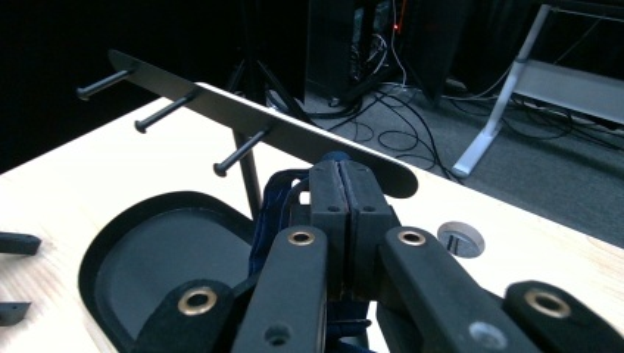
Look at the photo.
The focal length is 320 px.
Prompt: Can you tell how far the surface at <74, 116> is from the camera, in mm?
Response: Around 948 millimetres.

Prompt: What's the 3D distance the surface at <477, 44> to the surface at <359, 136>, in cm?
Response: About 83.6 centimetres apart.

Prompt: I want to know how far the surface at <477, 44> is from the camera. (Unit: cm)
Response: About 170.0 centimetres from the camera.

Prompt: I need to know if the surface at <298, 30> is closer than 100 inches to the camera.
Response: Yes.

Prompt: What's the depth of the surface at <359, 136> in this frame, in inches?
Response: Close to 61.7 inches.

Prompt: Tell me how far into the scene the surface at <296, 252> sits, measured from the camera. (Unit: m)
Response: Roughly 0.068 metres.

